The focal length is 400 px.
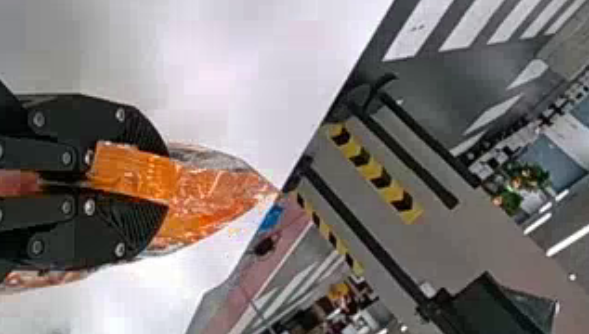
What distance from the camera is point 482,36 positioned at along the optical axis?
3251 millimetres

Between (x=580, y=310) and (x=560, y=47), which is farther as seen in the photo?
(x=560, y=47)

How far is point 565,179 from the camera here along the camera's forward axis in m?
12.718

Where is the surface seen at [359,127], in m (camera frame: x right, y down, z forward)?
(0.431, -0.264, 2.687)

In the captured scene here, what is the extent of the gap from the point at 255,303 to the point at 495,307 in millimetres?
4847

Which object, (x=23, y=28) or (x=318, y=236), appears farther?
(x=318, y=236)

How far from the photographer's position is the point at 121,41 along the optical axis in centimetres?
25.4

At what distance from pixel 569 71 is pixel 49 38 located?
662.4cm

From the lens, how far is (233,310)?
5.142 meters

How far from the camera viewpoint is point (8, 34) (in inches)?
8.15

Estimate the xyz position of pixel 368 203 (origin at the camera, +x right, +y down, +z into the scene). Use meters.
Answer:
(0.473, 0.232, 2.560)

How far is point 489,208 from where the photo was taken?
2740 mm

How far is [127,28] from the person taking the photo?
249 mm

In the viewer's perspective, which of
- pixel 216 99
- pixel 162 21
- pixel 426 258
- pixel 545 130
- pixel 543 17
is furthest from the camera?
pixel 545 130

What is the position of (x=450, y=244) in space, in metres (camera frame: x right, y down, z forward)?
(0.898, 0.445, 2.297)

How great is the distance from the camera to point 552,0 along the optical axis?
3826 millimetres

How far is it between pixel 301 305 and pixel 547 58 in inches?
318.80

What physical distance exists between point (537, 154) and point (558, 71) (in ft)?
28.920

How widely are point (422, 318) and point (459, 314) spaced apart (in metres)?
0.138

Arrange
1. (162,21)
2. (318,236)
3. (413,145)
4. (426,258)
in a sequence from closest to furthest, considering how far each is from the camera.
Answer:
(162,21)
(426,258)
(413,145)
(318,236)

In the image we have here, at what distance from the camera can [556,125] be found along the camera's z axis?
12.687m

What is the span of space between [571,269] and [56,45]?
730.0 cm

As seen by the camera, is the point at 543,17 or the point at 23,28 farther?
the point at 543,17
